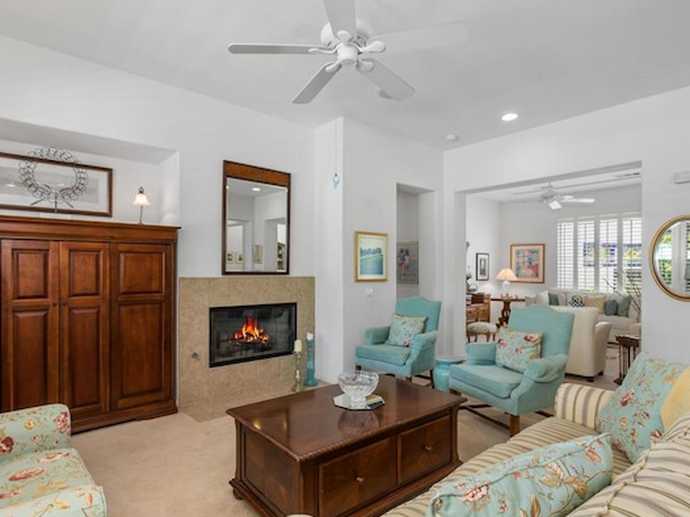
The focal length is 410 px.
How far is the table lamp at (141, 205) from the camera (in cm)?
396.9
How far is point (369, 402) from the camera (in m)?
2.58
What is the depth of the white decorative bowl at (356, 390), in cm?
260.0
